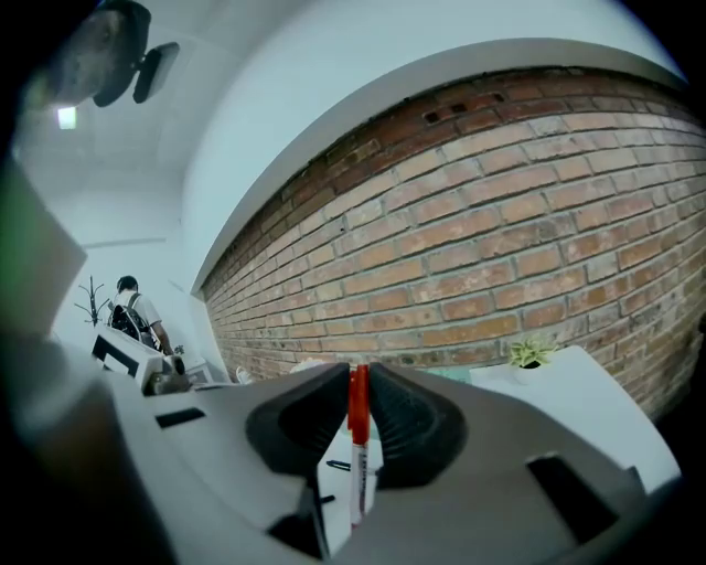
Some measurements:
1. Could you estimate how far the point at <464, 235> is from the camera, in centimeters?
It's about 32.0 centimeters away.
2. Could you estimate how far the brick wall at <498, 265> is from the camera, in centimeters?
It's about 29.3 centimeters away.
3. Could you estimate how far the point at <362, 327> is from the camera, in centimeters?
It's about 47.8 centimeters away.
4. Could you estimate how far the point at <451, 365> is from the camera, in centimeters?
It's about 36.3 centimeters away.
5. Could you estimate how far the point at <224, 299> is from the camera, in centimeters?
It's about 105.2 centimeters away.
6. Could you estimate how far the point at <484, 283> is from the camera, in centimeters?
It's about 31.1 centimeters away.
